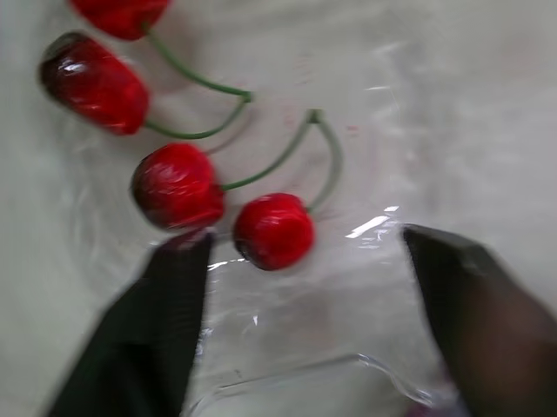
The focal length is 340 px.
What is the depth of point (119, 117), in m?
0.114
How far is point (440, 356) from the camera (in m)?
0.078
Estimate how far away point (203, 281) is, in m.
0.092
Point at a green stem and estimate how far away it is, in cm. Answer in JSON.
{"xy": [151, 125], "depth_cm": 12.9}
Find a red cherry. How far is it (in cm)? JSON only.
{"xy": [83, 77], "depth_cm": 10.6}
